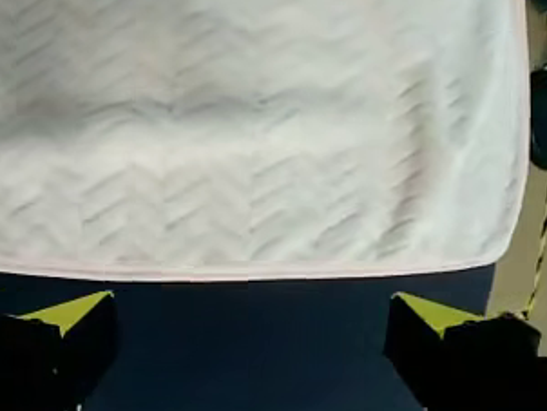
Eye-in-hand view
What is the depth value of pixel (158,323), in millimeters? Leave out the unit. 232
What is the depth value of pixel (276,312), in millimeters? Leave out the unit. 257
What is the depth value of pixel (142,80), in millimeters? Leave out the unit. 208
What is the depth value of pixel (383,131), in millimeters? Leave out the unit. 261
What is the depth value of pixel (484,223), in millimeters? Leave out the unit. 305
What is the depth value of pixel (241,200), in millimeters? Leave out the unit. 237
